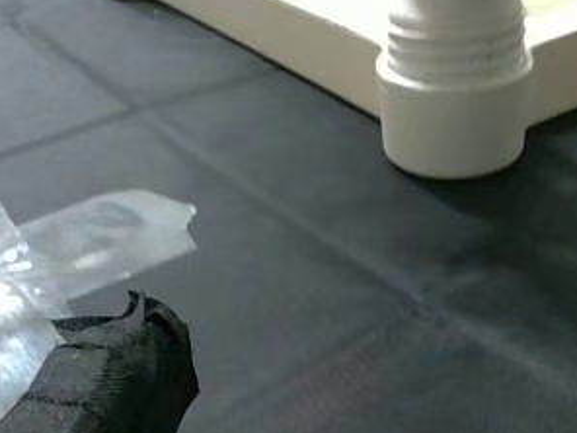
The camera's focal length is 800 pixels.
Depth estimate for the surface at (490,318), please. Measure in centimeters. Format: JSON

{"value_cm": 20.5}

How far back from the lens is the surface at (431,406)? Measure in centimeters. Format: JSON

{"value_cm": 18.0}

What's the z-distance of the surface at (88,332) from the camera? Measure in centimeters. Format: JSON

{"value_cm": 9.2}

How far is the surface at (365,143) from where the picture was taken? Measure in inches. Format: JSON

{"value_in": 12.1}

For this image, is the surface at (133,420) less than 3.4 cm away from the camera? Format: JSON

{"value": false}

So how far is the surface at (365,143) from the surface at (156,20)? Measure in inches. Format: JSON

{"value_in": 9.2}

